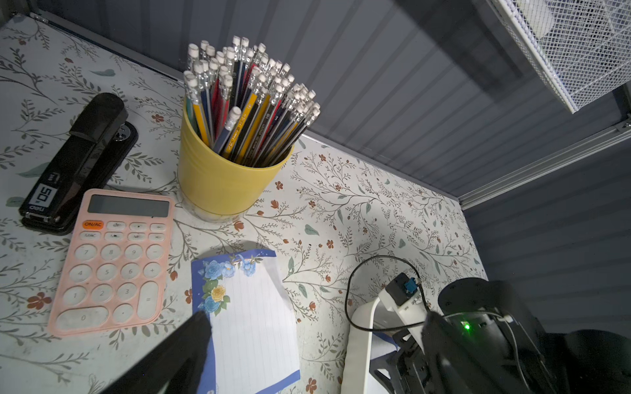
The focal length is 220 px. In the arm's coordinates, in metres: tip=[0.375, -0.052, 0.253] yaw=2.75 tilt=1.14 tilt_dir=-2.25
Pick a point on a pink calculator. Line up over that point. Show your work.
Pink calculator: at (112, 259)
Where the gripper would land: (209, 342)
Error right in the picture ≈ -0.117 m
Error up in the picture ≈ 0.069 m
Picture right, in the arm's axes = (cos(yaw), sin(yaw)) = (cos(2.75), sin(2.75)) = (-0.924, 0.382)
Picture up, in the arm's axes = (-sin(yaw), cos(yaw)) = (-0.382, -0.924)
Move = error right · picture right + error up · picture up = -0.117 · (-0.924, 0.382) + 0.069 · (-0.382, -0.924) = (0.082, -0.108) m
New position = tip + move = (0.375, -0.052) + (0.082, -0.108) = (0.457, -0.160) m
Distance to move = √(0.082² + (-0.108)²) = 0.136 m
Lined up already (within 0.02 m)? 0.136 ≥ 0.02, so no
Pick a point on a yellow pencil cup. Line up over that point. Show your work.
Yellow pencil cup: at (219, 171)
Where the gripper would land: (209, 342)
Error right in the picture ≈ -0.048 m (measured in the arm's xy plane; from this camera angle, the point appears right of the landing spot)
Error up in the picture ≈ 0.124 m
Picture right, in the arm's axes = (cos(yaw), sin(yaw)) = (cos(2.75), sin(2.75)) = (-0.924, 0.382)
Picture up, in the arm's axes = (-sin(yaw), cos(yaw)) = (-0.382, -0.924)
Move = error right · picture right + error up · picture up = -0.048 · (-0.924, 0.382) + 0.124 · (-0.382, -0.924) = (-0.003, -0.133) m
New position = tip + move = (0.375, -0.052) + (-0.003, -0.133) = (0.372, -0.185) m
Distance to move = √((-0.003)² + (-0.133)²) = 0.133 m
Lined up already (within 0.02 m)? 0.133 ≥ 0.02, so no
